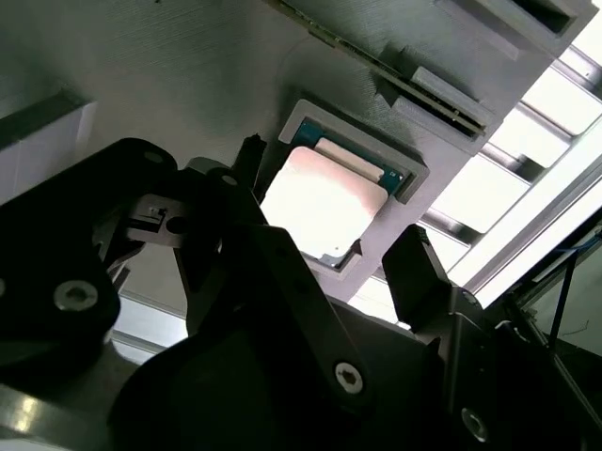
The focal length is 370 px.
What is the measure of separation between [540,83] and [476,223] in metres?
0.07

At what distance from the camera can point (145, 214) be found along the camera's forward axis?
0.10 meters

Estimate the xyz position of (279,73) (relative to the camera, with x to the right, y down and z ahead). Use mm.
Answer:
(-7, -54, 136)

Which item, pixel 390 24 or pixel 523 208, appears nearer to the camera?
pixel 390 24

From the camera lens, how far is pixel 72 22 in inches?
4.97

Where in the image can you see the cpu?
[324,202]

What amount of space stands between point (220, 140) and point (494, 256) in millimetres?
145

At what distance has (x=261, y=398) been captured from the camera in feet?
0.21

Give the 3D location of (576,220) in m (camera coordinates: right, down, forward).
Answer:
(0.131, -0.001, 0.174)

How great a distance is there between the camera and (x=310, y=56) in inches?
5.20

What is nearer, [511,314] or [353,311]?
[353,311]

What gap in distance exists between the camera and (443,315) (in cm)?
10.9

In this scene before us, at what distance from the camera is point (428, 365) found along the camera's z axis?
0.09m

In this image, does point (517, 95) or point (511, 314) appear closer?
point (517, 95)

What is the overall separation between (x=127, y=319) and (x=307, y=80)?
0.568 ft

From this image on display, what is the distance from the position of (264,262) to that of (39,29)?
4.71 inches

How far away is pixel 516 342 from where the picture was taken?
104mm

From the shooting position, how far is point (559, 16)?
107mm
